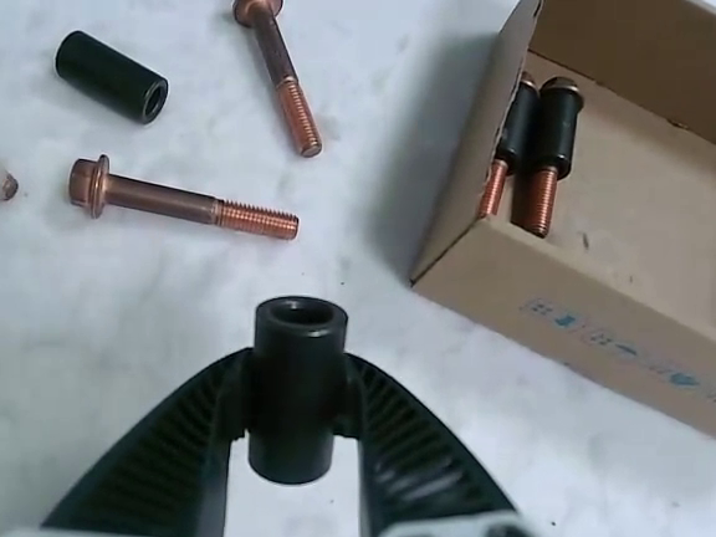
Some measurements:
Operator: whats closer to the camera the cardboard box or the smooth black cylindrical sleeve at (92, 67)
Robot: The cardboard box
